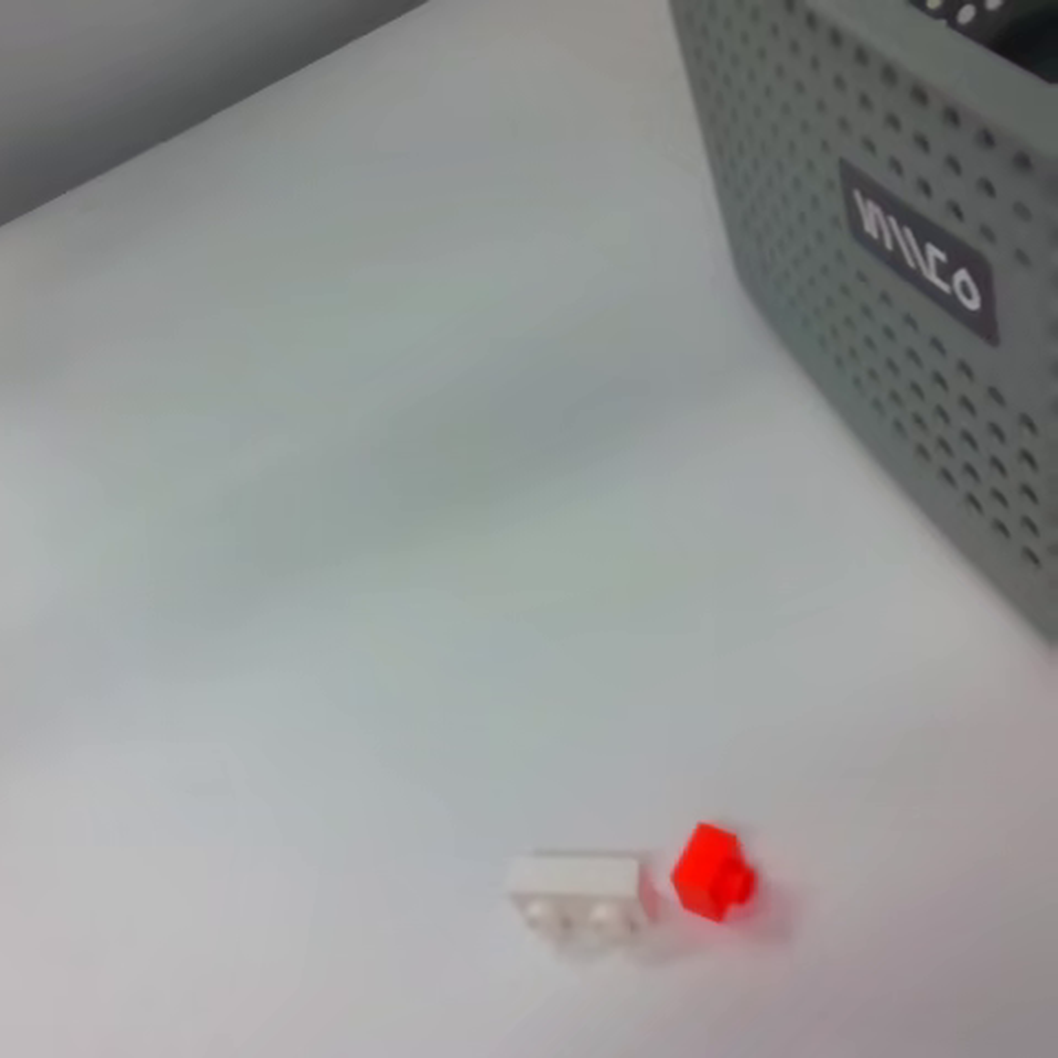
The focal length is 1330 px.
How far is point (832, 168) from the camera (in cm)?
29.7
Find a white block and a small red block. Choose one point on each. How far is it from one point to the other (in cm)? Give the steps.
White block: pixel (580, 898), depth ≈ 30.8 cm
Small red block: pixel (713, 880), depth ≈ 29.9 cm
Offset in the image plane ≈ 2.9 cm
Depth offset = 30.8 - 29.9 = 0.9 cm
Total distance = √(offset in the image plane² + depth offset²) = √(2.9² + 0.9²) = 3.0 cm
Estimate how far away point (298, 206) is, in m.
0.592
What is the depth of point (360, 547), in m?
0.432
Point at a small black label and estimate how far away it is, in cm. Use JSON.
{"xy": [948, 270], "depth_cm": 26.6}
